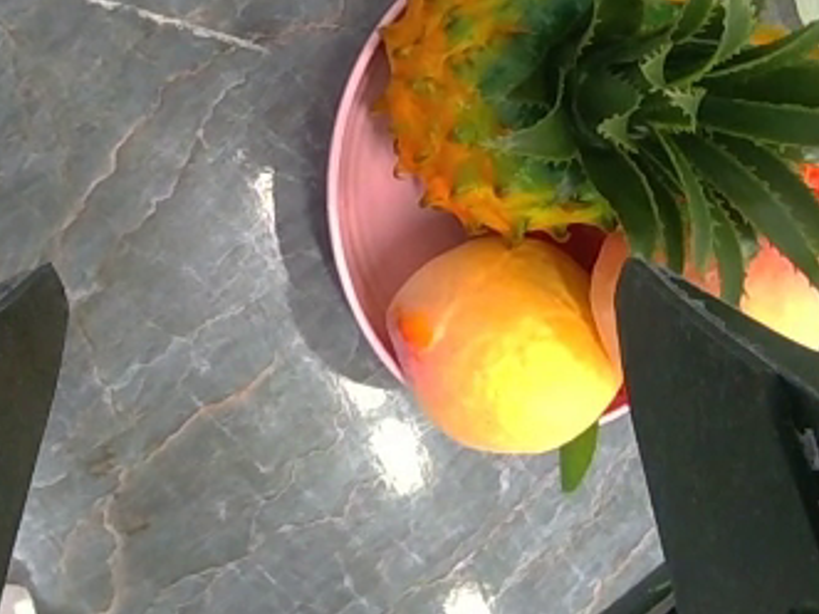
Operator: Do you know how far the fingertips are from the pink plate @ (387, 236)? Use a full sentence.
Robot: The pink plate lies roughly 8.4 inches from the fingertips.
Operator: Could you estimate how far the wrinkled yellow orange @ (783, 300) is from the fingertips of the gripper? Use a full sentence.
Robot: The Euclidean distance from the gripper fingertips to the wrinkled yellow orange @ (783, 300) is 7.2 inches.
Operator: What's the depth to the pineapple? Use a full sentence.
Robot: The pineapple appears at a camera distance of 10.5 inches.
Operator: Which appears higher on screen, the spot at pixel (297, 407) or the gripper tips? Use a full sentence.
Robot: In the 2D image, the gripper tips appear higher than the spot at pixel (297, 407).
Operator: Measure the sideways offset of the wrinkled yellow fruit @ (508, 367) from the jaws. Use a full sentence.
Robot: The left/right displacement of the wrinkled yellow fruit @ (508, 367) relative to the tool tip is 2.1 inches right.
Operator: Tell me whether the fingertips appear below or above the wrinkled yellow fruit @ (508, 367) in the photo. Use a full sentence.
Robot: In the photo, the fingertips are above the wrinkled yellow fruit @ (508, 367).
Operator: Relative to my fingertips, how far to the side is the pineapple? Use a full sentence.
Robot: In the left-right direction, the pineapple is displaced from the claw by 2.5 inches right.
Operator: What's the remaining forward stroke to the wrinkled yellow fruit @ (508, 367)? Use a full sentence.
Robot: Only counting the approach direction, the wrinkled yellow fruit @ (508, 367) is forward of the fingertip plane by 2.7 inches.
